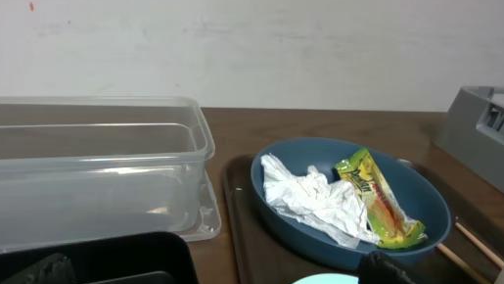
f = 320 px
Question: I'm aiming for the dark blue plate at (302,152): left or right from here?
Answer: right

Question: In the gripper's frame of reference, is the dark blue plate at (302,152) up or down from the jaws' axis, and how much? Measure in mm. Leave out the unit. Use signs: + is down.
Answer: 106

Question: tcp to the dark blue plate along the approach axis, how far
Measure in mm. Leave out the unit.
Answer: 307

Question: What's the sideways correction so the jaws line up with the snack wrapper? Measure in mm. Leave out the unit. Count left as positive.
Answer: -189

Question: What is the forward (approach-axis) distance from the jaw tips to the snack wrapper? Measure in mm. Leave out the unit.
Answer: 189

